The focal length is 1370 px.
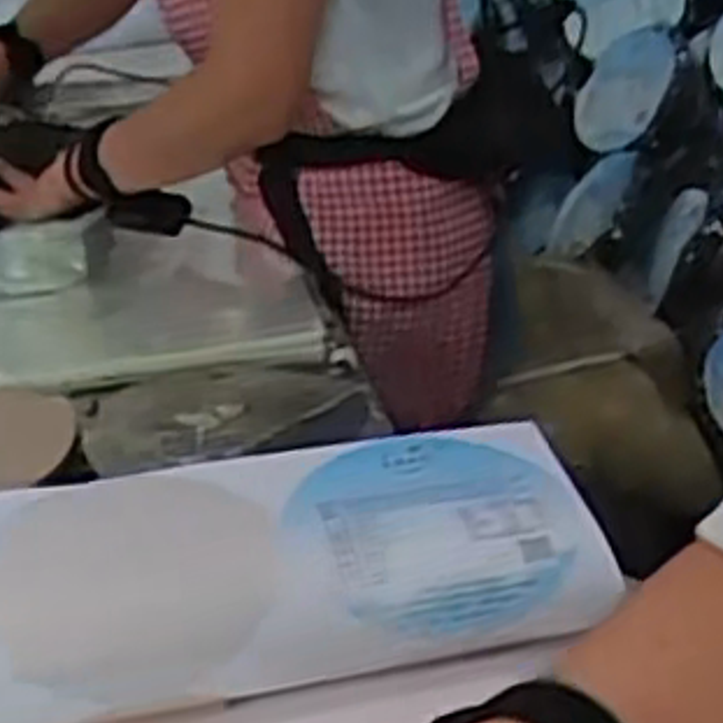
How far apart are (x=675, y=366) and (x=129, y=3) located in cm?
65.3

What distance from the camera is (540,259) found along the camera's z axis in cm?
148.9

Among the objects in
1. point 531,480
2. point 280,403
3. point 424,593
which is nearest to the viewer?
point 424,593

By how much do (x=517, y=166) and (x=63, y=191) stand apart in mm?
385

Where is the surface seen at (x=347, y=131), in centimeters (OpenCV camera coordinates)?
(-1.1, -18.4, 109.5)

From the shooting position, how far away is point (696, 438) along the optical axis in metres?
1.226

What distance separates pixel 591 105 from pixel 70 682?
104.2cm

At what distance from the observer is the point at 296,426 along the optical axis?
0.853 m

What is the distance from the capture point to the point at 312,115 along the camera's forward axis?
107.2 cm

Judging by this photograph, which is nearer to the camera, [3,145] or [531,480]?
[531,480]

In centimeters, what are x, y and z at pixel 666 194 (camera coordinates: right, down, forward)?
(32.8, -18.0, 146.3)

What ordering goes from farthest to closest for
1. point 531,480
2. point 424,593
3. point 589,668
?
point 531,480, point 424,593, point 589,668

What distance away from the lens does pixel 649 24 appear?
1.570 metres

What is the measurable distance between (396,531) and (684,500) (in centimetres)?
52.3

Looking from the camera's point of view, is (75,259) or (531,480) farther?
(75,259)

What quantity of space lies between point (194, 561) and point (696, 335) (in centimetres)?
69.3

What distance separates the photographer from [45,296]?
1140 mm

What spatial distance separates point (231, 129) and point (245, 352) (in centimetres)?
16.7

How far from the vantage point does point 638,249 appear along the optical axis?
1431 millimetres

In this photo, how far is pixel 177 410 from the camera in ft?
2.959

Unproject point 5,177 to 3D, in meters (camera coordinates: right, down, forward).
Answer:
(-0.314, -0.163, 1.231)

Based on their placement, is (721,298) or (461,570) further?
(721,298)

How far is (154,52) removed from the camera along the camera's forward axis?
1525mm
